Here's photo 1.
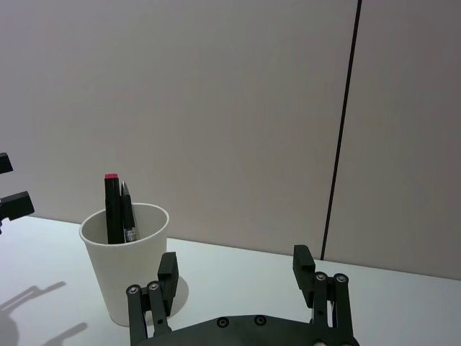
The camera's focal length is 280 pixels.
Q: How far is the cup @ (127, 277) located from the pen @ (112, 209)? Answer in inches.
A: 3.1
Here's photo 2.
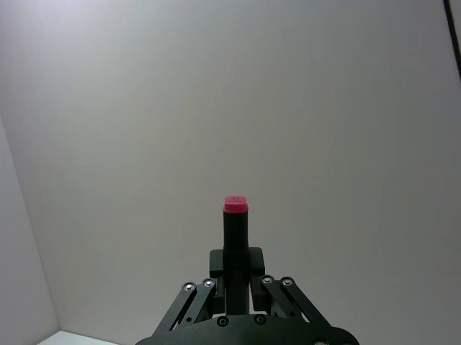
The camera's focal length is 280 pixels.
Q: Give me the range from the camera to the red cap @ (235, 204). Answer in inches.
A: 6.1
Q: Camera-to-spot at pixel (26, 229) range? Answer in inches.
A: 27.2
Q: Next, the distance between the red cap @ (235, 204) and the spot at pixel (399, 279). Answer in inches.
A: 10.9
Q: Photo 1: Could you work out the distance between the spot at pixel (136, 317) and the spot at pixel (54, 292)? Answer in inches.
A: 12.3
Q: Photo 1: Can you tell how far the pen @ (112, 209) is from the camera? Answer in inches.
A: 12.4
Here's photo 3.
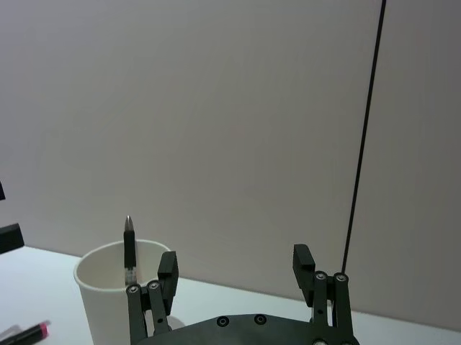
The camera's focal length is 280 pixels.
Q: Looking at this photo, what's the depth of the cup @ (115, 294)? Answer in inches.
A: 9.0
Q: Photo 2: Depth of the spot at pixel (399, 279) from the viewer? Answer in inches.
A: 12.8
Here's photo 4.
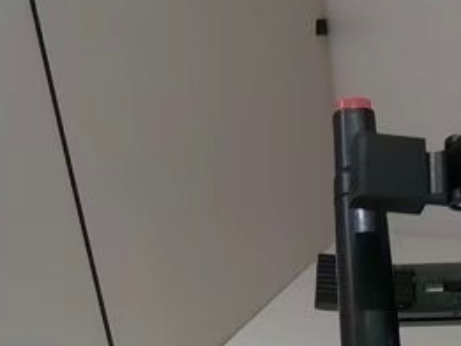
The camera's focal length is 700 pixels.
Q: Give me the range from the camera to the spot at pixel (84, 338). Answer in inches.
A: 20.2
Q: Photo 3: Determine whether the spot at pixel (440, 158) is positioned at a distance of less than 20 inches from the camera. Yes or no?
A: yes
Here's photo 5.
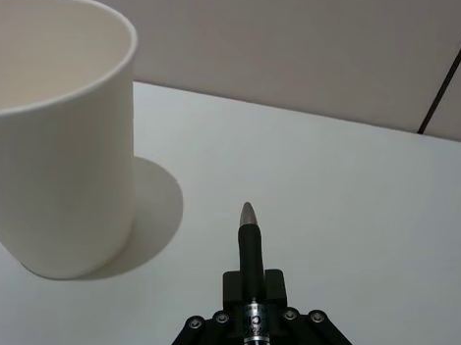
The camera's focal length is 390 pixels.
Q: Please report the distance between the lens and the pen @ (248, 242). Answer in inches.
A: 6.7
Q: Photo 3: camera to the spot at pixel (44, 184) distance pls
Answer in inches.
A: 18.7
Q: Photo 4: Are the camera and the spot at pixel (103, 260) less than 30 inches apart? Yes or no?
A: yes
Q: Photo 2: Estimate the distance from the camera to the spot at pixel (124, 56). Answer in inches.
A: 19.1
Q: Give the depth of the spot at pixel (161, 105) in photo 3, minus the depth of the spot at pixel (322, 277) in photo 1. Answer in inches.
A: 9.7
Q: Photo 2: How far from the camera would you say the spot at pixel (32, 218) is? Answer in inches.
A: 28.6
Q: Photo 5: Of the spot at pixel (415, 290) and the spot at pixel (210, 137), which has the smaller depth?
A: spot at pixel (415, 290)
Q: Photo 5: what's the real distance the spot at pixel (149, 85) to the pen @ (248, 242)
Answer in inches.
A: 8.5
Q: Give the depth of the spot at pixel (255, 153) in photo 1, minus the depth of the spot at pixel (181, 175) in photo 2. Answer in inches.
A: -2.8
